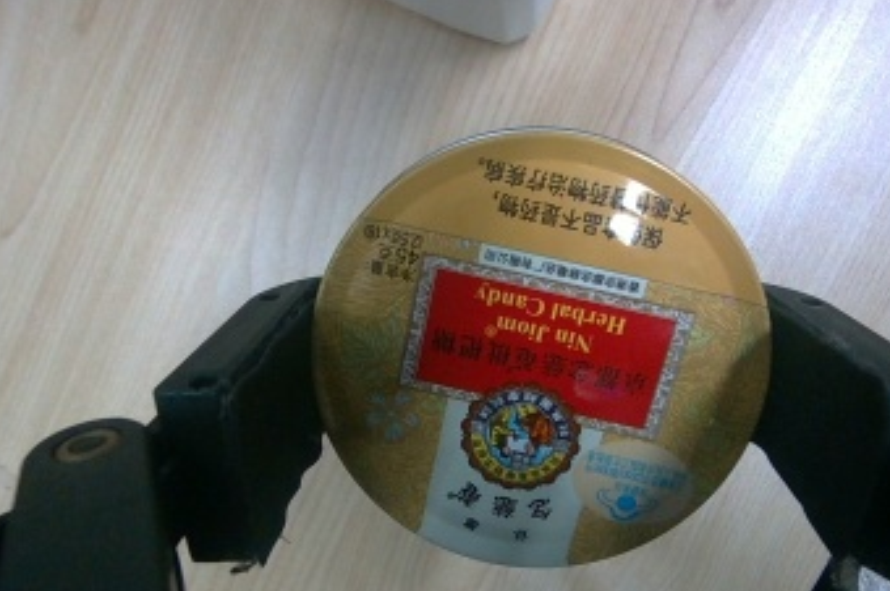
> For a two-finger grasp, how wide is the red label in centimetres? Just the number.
1.4
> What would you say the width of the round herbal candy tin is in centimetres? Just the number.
6.9
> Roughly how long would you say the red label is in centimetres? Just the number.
3.6
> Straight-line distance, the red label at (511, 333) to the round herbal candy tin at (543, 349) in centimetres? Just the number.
0.5
